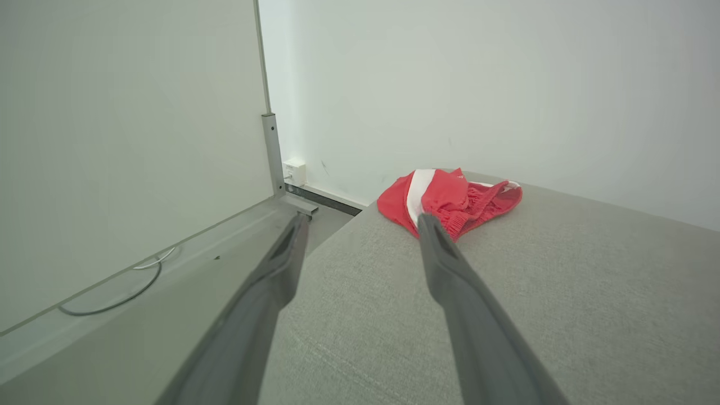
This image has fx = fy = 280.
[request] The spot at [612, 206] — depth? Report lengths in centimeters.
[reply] The range from the camera to the spot at [612, 206] is 43.6 centimeters.
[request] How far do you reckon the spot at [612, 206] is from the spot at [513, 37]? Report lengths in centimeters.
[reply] The direct distance between the spot at [612, 206] and the spot at [513, 37] works out to 41.7 centimeters.
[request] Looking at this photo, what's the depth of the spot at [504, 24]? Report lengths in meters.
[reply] The distance between the lens and the spot at [504, 24] is 0.588 meters.
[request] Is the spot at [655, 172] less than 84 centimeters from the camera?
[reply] yes
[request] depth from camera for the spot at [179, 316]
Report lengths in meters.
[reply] Seen from the camera, the spot at [179, 316] lies at a depth of 0.650 meters.
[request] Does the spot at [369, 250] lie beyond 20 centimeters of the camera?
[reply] yes
